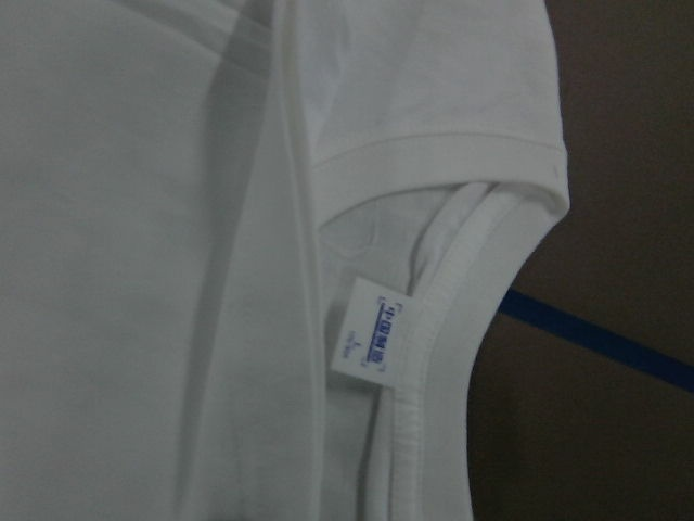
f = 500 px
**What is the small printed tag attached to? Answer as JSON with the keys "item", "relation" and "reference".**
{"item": "small printed tag", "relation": "on", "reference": "inside of the white shirt's collar"}

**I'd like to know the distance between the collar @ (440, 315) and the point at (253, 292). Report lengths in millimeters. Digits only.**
64

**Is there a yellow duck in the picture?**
No, there is no yellow duck in the picture.

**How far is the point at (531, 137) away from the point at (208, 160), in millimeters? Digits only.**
125

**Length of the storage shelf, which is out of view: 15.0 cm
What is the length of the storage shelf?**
The storage shelf is 15.0 cm long.

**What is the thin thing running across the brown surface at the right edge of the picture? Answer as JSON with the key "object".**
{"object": "blue stripe"}

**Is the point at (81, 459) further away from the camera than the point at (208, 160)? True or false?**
False.

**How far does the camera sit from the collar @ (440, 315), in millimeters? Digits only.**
173

